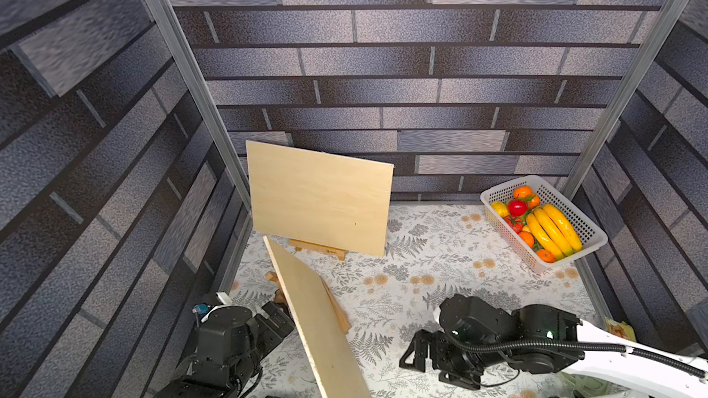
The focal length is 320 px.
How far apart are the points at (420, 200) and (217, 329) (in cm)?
95.1
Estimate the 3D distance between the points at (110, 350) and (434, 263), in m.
0.832
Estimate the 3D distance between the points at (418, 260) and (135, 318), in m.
0.750
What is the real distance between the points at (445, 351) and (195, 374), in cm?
36.8
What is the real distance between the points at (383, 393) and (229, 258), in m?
0.706
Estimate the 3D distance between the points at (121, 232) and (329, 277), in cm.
53.4
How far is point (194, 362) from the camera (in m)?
0.432
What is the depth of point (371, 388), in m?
0.825
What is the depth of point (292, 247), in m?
1.085
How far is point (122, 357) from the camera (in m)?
0.668
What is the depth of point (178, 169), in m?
0.844
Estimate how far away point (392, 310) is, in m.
0.960
